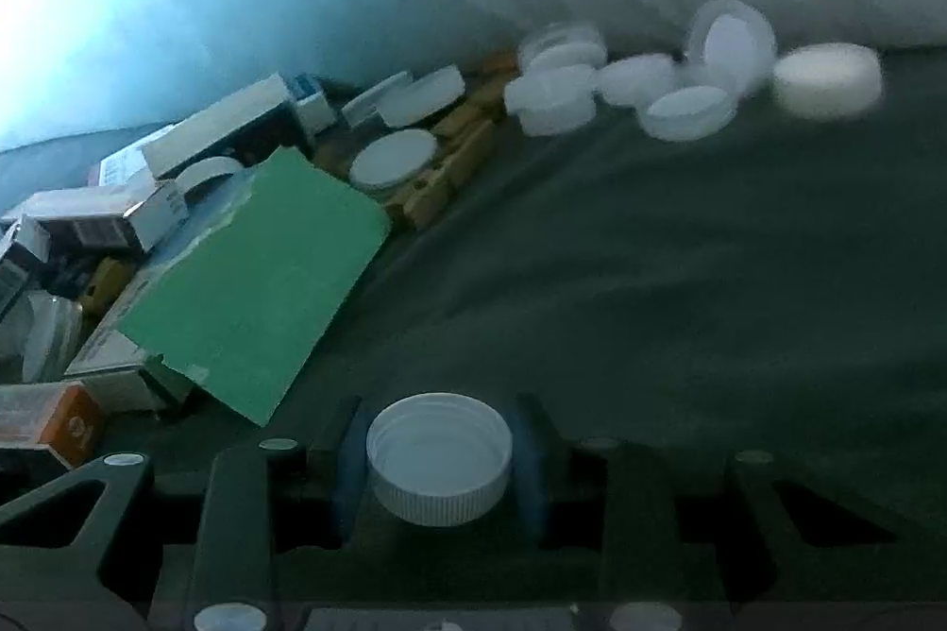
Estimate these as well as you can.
(1) Find the true width of the green card at <250, 298>. Answer in centimetres.
Solution: Looks like 5.0 centimetres.
(2) Camera distance of the green card at <250, 298> in centimetres?
Solution: The camera is 21.6 centimetres from the green card at <250, 298>.
